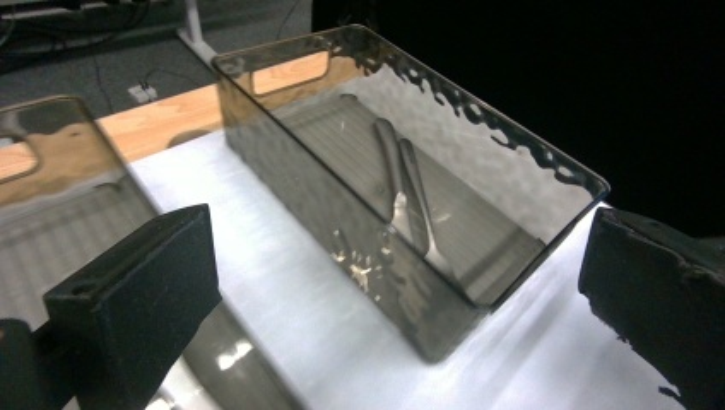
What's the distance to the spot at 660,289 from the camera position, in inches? About 2.7 in.
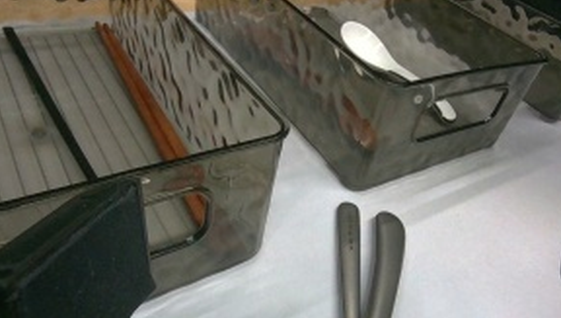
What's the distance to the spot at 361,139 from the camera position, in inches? About 9.3 in.
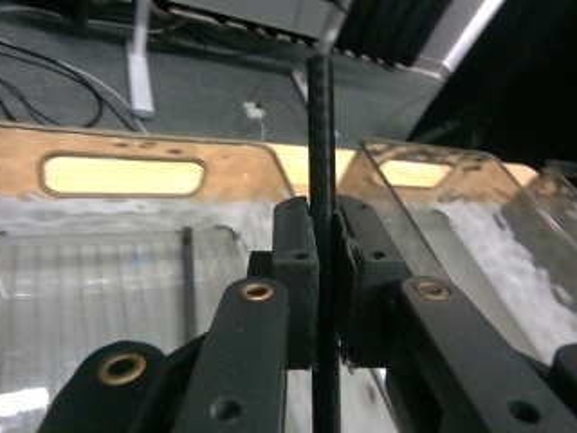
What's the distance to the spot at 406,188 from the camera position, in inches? About 13.9 in.
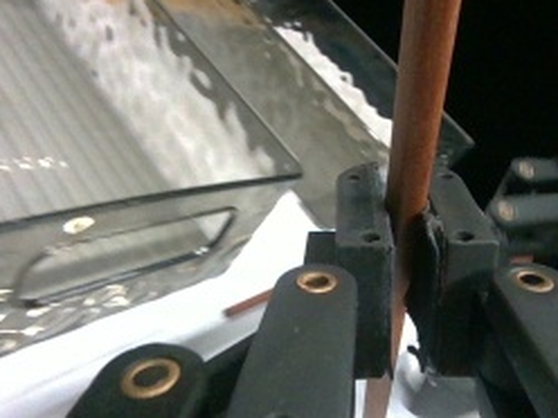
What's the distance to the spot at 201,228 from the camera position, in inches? About 8.3 in.
